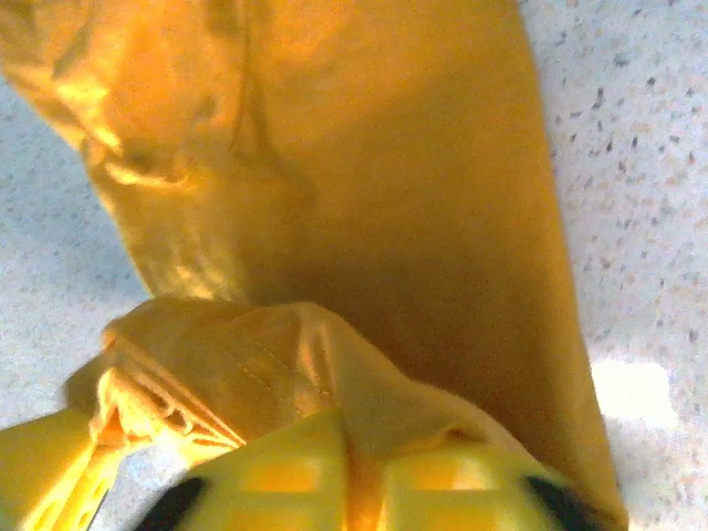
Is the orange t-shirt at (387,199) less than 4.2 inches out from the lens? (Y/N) N
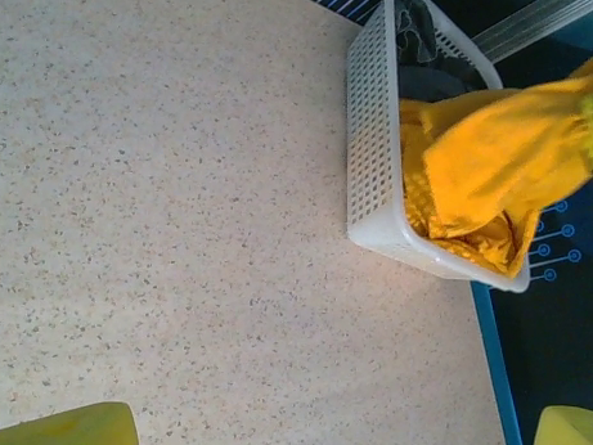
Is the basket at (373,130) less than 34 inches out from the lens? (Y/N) Y
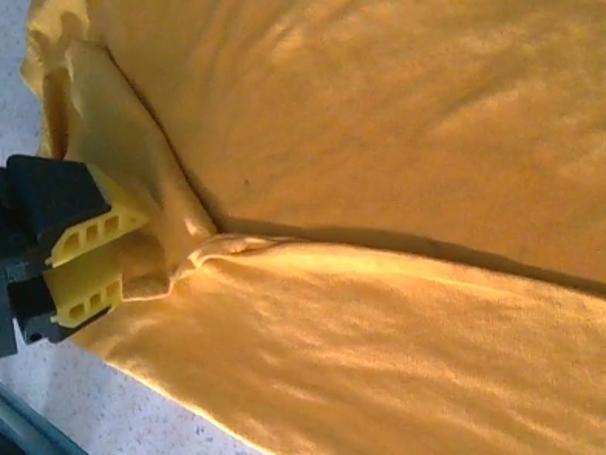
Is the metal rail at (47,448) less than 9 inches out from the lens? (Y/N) N
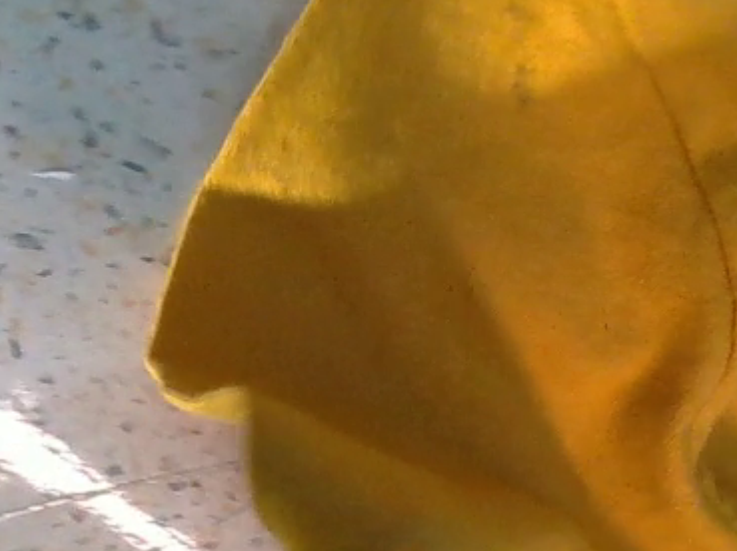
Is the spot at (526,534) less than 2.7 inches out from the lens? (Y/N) N
